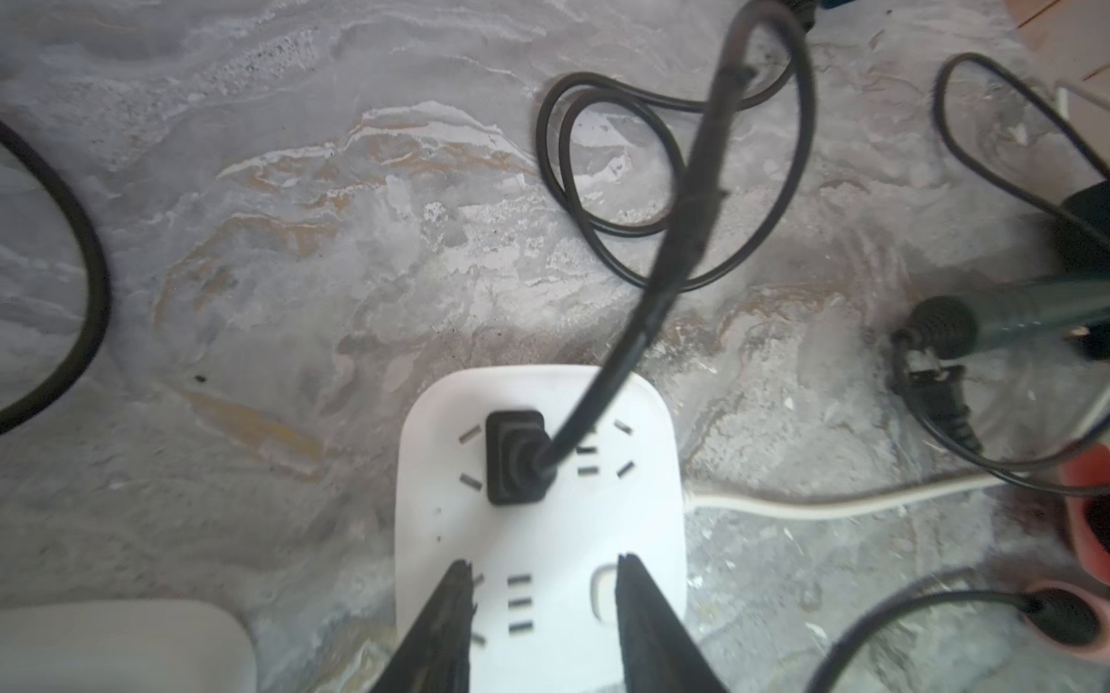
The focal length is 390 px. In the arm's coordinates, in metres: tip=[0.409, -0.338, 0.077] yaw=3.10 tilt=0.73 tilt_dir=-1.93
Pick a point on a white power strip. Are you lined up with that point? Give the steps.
White power strip: pixel (541, 552)
Spot straight below the gripper: (521, 547)
Gap right in the image ≈ 0.006 m
Gap up in the image ≈ -0.002 m
Image right, in the arm's axes = (cos(yaw), sin(yaw)) = (cos(3.10), sin(3.10)) = (-0.999, 0.042)
Image up, in the arm's axes = (-sin(yaw), cos(yaw)) = (-0.042, -0.999)
Move = gap right · image right + gap up · image up = 0.006 · (-0.999, 0.042) + (-0.002) · (-0.042, -0.999) = (-0.006, 0.002) m
Goal = tip + move = (0.409, -0.338) + (-0.006, 0.002) = (0.403, -0.336) m
Length of the move = √((-0.006)² + 0.002²) = 0.006 m
Lined up (within 0.02 m)? 0.006 < 0.02, so yes
